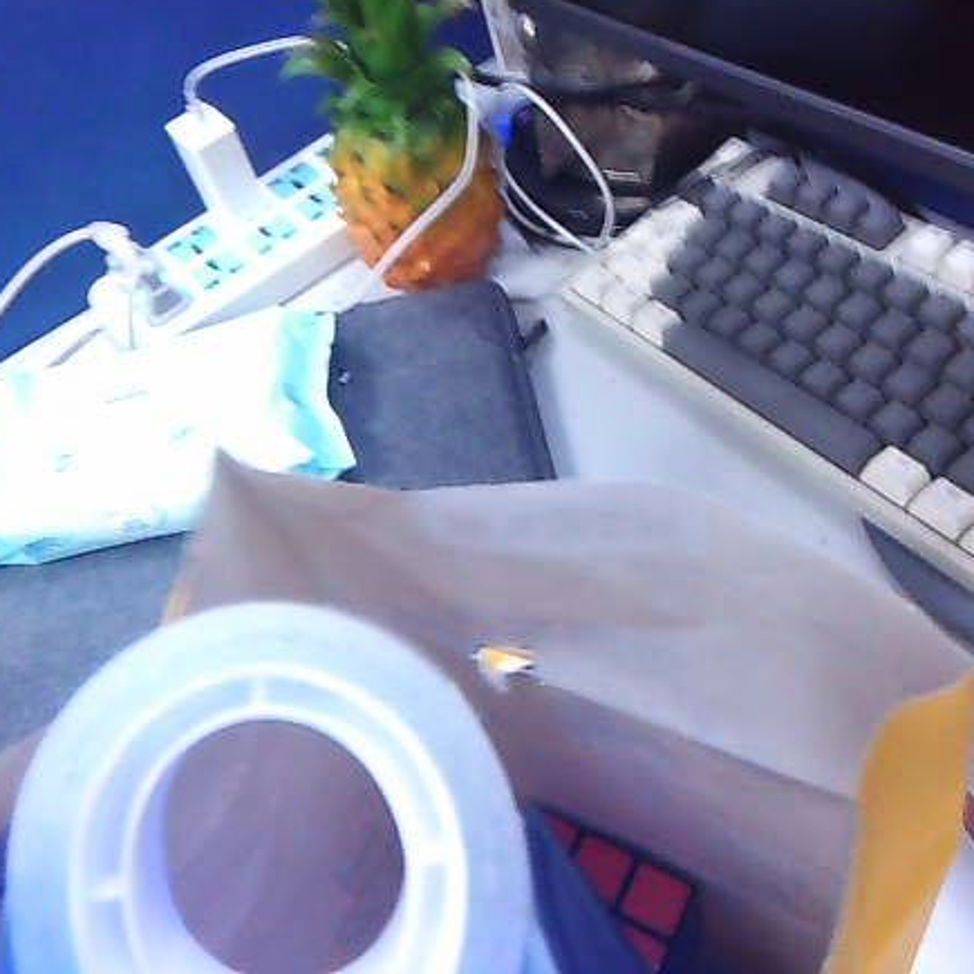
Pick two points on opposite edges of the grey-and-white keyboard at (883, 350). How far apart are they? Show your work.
Physical size ≈ 13.5 cm
Endpoints: (803, 463), (963, 238)
Size in the image = √((963 − 803)² + (463 − 238)²) = 276 px
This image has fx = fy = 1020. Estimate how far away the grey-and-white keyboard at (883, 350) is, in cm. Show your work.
Depth = focal length × physical size / size in the image = 1020 × 13.5 / 276 = 49.9 cm
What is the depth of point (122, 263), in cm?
68.8
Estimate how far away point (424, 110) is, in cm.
55.5
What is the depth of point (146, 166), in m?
0.70
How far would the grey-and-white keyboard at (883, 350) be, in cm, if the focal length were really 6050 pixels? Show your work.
Depth = focal length × physical size / size in the image = 6050 × 13.5 / 276 = 295.9 cm
